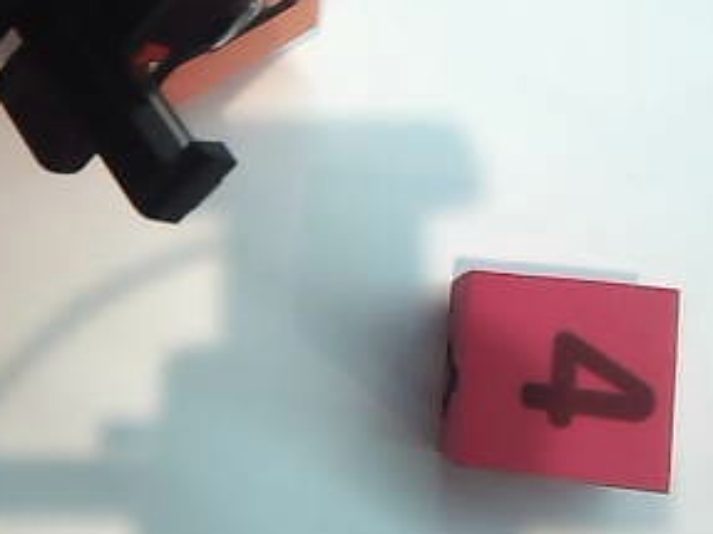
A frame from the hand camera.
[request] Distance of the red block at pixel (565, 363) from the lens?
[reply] Approximately 27.9 centimetres.
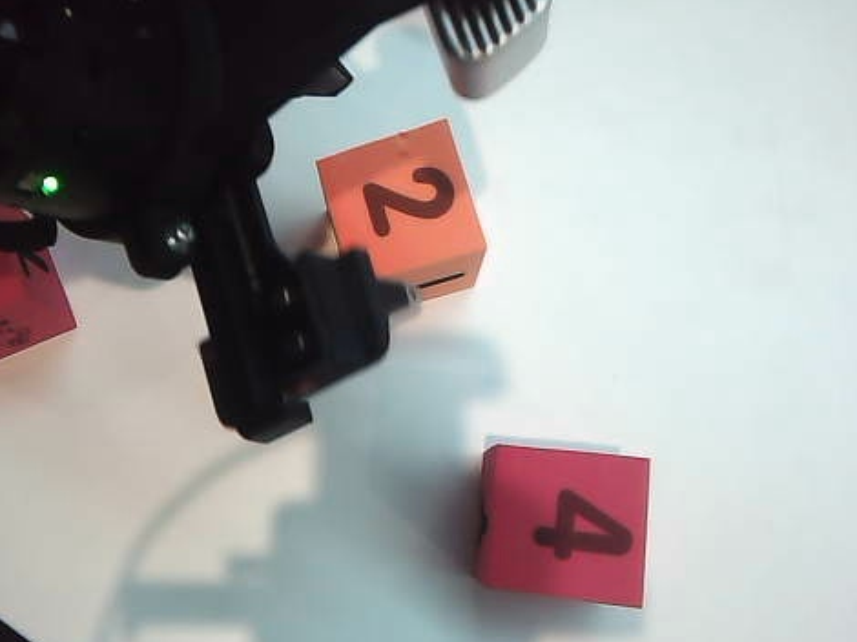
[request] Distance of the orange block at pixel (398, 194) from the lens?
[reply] Approximately 29.9 centimetres.
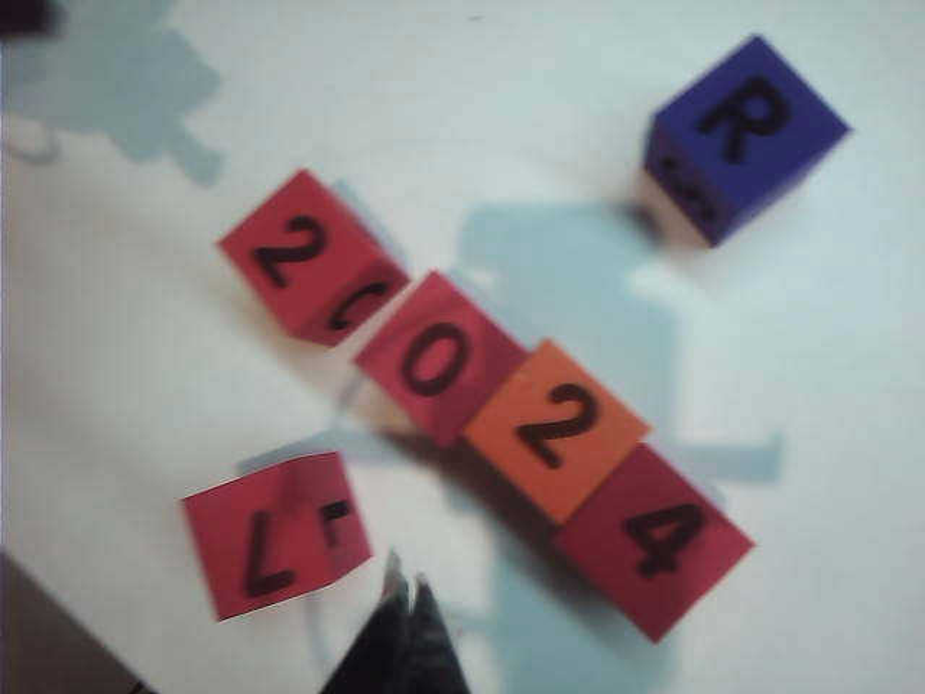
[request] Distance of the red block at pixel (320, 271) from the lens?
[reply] Approximately 26.4 centimetres.
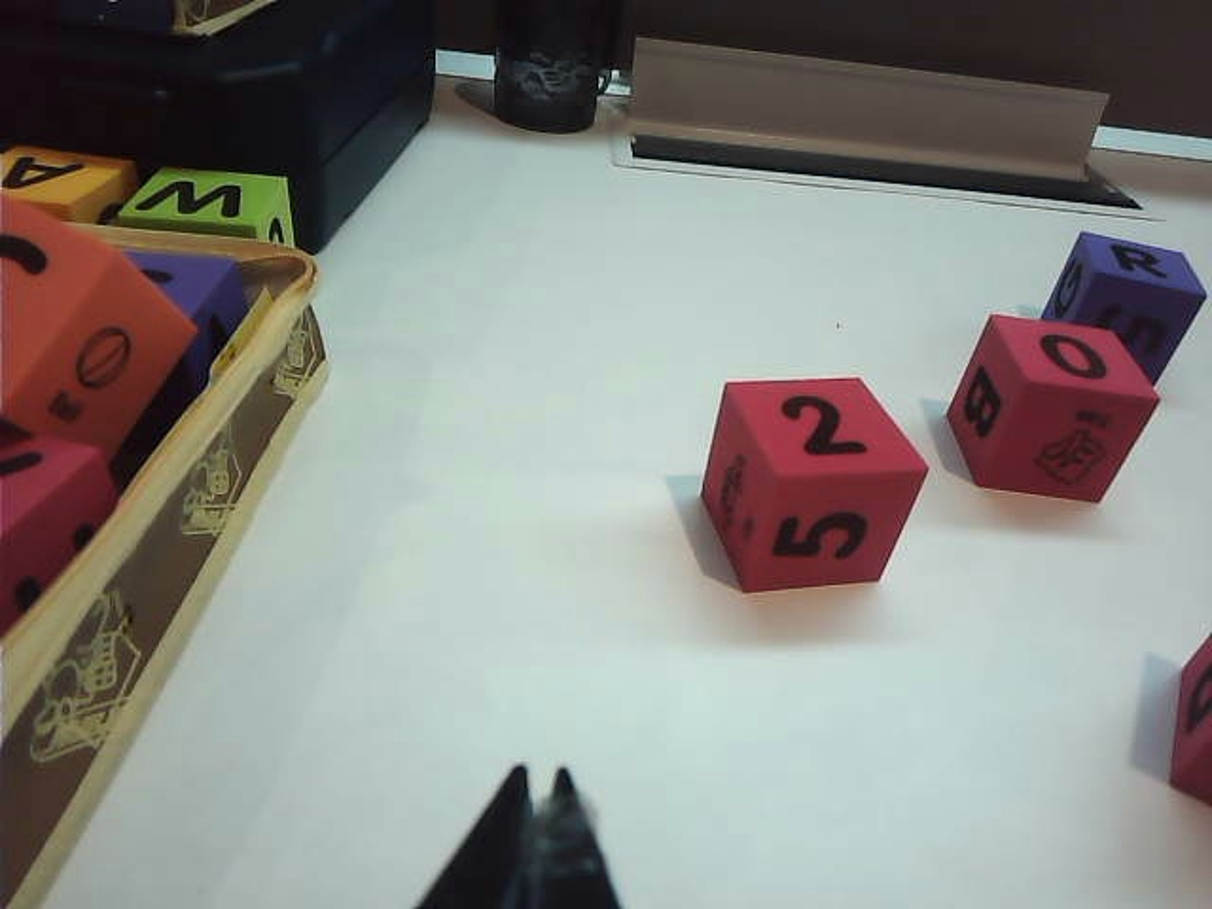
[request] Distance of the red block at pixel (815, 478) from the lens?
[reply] Approximately 25.4 centimetres.
